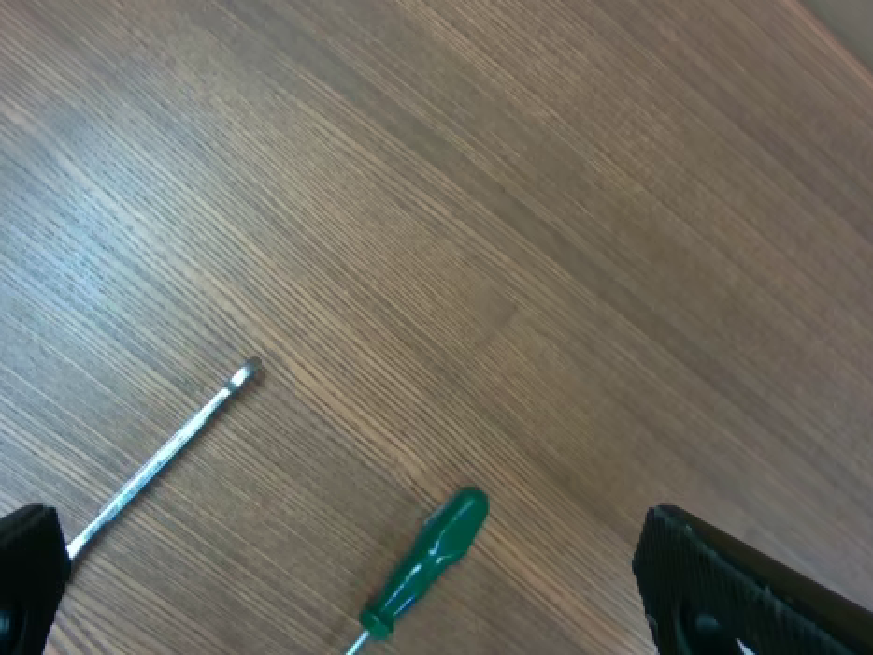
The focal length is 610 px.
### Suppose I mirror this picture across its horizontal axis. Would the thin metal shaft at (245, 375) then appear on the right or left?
Left

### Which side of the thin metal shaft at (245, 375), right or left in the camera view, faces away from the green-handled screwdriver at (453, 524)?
Left

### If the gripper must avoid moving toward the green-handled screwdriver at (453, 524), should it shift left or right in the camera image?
Left

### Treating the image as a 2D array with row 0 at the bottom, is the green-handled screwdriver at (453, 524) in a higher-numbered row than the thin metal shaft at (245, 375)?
No

